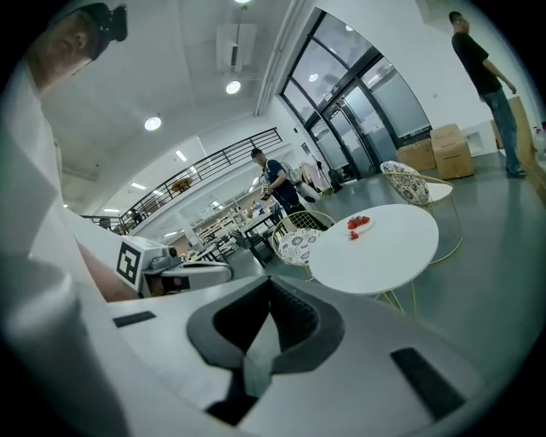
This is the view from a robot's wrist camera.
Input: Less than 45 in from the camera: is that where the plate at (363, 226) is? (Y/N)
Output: Y.
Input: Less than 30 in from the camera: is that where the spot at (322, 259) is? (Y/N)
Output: Y.
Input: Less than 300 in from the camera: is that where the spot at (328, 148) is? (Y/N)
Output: Y.
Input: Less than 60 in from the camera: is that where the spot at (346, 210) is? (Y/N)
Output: N.
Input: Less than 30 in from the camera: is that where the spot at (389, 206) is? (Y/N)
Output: Y.
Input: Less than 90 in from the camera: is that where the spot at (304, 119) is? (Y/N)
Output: N.
